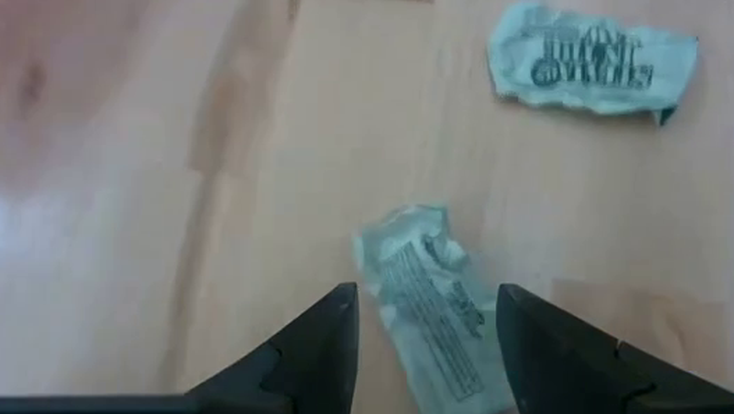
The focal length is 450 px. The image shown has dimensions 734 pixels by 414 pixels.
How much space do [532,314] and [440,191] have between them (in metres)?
0.05

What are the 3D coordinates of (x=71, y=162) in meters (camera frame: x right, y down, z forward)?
(-0.092, -0.014, 0.144)

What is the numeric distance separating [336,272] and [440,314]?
0.03 m

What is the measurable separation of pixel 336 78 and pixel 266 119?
0.02m

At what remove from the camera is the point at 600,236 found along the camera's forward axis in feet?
0.38

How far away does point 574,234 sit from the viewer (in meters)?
0.12

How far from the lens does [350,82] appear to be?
0.452 feet

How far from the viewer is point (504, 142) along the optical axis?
0.13 m

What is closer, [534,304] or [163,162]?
[534,304]

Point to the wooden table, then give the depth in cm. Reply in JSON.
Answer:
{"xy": [107, 250], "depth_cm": 13.5}

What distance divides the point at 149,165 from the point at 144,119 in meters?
0.02

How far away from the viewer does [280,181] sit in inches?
5.23

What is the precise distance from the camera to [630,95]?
0.391ft

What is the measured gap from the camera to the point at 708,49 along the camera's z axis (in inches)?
4.93

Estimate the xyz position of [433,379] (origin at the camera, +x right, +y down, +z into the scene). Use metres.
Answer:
(0.017, 0.044, 0.112)

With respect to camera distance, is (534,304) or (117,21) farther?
(117,21)

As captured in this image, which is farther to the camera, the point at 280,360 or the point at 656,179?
the point at 656,179

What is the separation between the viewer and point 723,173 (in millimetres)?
116
